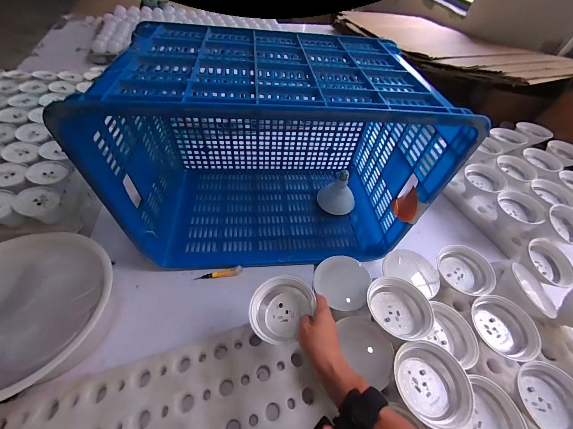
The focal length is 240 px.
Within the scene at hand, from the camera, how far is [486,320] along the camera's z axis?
1.629 ft

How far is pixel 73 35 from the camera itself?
4.056 ft

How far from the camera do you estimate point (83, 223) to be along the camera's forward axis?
0.580 meters

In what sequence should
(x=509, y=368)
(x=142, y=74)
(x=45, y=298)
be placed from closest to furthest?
1. (x=142, y=74)
2. (x=45, y=298)
3. (x=509, y=368)

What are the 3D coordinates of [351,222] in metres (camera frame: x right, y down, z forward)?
(0.191, 0.025, 0.712)

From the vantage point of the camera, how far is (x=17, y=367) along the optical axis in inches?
15.46

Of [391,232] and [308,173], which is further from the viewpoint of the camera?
[308,173]

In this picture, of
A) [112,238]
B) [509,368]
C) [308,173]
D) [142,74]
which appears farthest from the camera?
[308,173]

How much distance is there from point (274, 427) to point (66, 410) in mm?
347

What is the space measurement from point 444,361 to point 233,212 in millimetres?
568

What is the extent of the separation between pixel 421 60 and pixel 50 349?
1480 millimetres

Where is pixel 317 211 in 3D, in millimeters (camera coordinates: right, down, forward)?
(92, -10, 730)

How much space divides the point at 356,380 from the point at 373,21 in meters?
2.248

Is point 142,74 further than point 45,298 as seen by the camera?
No

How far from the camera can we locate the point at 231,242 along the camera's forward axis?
64.0 cm

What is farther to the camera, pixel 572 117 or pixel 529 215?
pixel 572 117

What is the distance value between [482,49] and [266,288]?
1.946m

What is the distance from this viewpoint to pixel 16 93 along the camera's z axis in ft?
2.041

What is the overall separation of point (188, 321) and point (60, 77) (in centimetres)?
75.6

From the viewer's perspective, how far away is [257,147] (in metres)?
0.739

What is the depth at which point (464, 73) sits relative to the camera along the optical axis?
35.85 inches

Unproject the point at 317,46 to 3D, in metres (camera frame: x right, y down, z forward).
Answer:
(0.065, -0.360, 0.519)

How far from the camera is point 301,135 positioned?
2.359 ft
